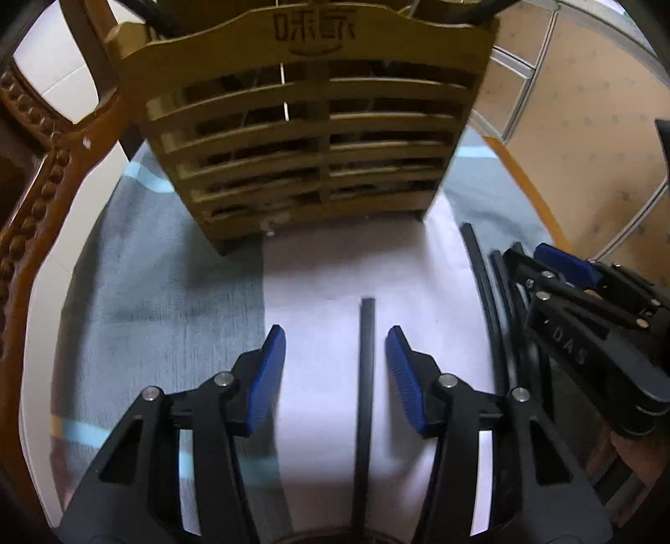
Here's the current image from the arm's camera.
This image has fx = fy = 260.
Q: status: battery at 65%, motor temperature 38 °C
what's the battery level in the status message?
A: 65%
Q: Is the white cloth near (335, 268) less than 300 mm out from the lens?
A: yes
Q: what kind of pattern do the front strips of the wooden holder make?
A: horizontal slats with gaps
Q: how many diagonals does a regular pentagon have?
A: a regular pentagon has five diagonals.
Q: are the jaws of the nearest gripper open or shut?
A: open
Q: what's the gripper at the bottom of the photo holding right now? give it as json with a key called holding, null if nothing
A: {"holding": null}
